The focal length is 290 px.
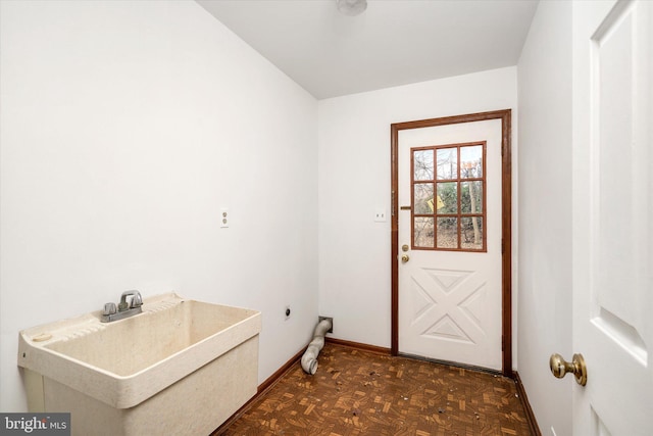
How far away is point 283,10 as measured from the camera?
169 centimetres

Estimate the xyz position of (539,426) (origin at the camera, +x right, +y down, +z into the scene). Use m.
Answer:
(1.21, 1.18, 1.63)

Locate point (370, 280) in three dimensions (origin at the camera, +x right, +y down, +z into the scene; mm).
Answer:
(433, 607, 2801)

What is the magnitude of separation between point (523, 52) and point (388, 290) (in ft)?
7.05

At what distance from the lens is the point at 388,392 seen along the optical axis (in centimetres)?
211

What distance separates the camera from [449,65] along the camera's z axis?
2.32m

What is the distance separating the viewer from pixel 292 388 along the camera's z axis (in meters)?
2.18

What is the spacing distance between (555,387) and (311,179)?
2303 millimetres

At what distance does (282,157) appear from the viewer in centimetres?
243

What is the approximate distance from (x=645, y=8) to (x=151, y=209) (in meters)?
1.68

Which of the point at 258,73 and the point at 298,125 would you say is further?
the point at 298,125

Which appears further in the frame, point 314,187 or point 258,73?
point 314,187

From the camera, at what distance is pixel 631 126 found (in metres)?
0.49

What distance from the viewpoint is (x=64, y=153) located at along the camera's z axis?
108 cm

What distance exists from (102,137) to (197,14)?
951 mm

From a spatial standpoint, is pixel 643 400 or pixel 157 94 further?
pixel 157 94

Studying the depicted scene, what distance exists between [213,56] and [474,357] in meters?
3.00

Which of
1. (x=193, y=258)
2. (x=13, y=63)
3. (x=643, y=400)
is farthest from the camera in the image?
(x=193, y=258)

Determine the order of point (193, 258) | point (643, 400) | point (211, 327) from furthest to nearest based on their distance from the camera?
point (193, 258) → point (211, 327) → point (643, 400)

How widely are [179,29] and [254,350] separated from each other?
167 centimetres

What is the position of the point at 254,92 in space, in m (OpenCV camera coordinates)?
(-0.53, -0.92, 2.11)

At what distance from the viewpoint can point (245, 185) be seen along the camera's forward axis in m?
2.02

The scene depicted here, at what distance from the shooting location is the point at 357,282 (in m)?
2.86
